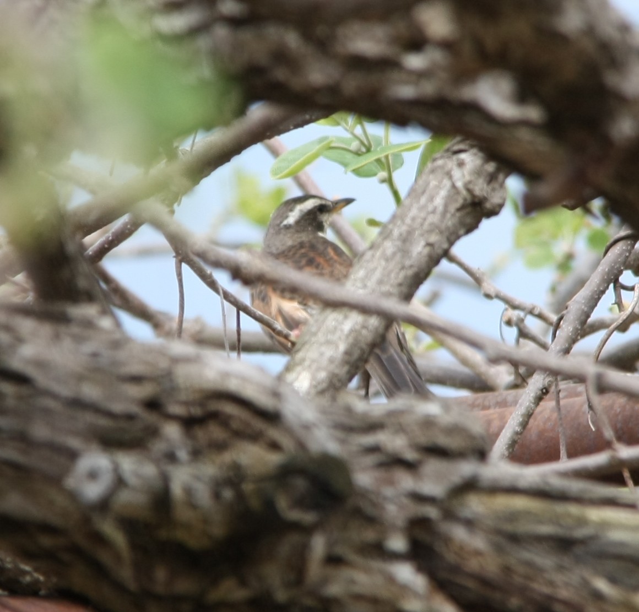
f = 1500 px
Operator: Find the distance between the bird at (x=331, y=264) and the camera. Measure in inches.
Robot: 48.9 in.
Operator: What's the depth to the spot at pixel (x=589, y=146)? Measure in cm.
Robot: 52.6 cm.
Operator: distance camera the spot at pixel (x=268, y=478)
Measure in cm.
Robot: 55.3 cm.
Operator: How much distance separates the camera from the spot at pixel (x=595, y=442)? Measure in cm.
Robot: 82.8 cm.
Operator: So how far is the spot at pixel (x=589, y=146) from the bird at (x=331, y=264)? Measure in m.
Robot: 0.722 m.
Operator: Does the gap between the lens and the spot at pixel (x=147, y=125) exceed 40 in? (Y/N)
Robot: N.
